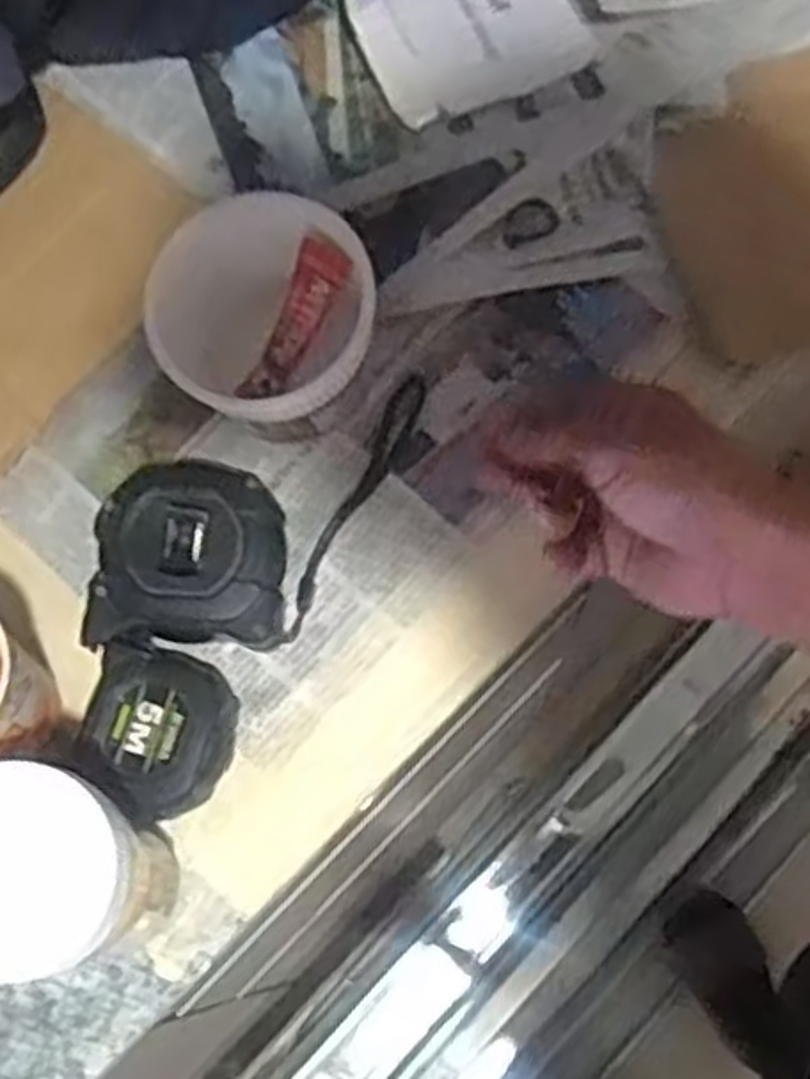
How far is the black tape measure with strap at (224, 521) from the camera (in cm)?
51.0
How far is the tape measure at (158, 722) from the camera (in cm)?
50.2
